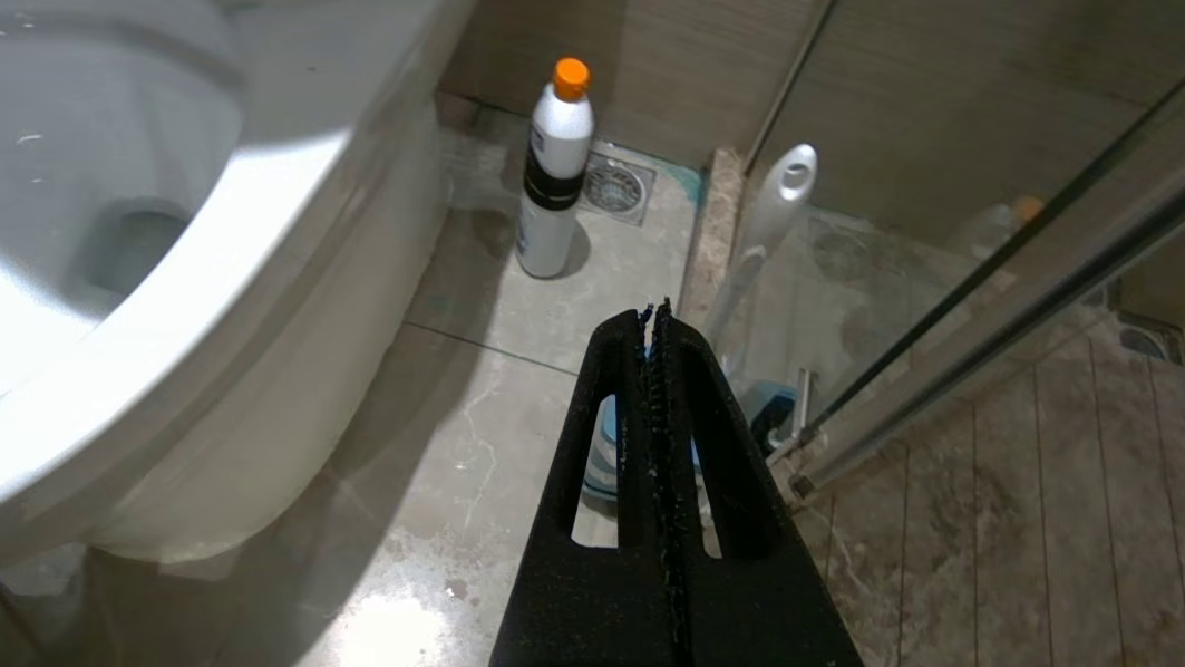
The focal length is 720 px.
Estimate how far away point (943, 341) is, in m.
0.308
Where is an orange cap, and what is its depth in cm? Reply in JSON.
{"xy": [573, 73], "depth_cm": 65.2}
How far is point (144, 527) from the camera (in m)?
0.519
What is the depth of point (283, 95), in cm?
40.9
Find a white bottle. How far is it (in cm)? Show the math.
Location: (563, 121)
Edges: (526, 163), (584, 171)
Size in pixels = sqrt((584 - 526)^2 + (171 - 163)^2) = 59 px
Physical size ≈ 5.8 cm
Distance = focal length * physical size / size in pixels = 720 * 5.8 / 59 = 70.8 cm
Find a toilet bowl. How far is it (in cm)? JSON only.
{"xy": [152, 190], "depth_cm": 56.1}
